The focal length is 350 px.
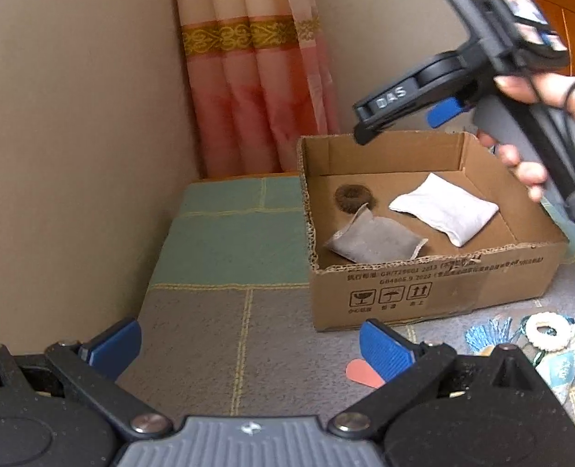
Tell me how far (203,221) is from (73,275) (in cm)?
20.2

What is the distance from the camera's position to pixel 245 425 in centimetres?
5.6

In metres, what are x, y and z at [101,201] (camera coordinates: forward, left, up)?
(0.297, 0.177, 0.032)

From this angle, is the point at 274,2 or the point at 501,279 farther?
the point at 274,2

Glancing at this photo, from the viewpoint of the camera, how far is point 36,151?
198 mm

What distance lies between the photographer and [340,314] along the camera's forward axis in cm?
27.6

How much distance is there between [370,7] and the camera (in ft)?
2.933

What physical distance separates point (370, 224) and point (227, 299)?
159 mm

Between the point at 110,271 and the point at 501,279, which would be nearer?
the point at 501,279

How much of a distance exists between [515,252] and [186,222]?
0.371 m

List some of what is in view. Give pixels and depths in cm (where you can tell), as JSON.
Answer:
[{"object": "grey pouch", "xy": [375, 242], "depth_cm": 32.6}, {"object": "cloth-covered desk", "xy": [208, 346], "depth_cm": 28.6}, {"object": "white ring-shaped tie", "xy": [549, 332]}, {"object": "blue tasselled pouch", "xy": [556, 364]}, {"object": "box", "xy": [431, 286], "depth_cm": 26.0}, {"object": "white pouch", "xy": [447, 209], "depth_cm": 37.8}]

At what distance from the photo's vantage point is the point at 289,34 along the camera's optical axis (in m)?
0.618

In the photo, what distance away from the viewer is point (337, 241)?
336 millimetres

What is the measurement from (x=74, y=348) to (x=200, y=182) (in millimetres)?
432

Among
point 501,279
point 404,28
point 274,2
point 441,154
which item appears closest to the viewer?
point 501,279

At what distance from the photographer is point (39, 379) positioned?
0.231 feet

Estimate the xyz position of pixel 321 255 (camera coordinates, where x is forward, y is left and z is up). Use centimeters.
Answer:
(34.2, -3.4, -2.2)

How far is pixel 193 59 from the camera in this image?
1.986ft
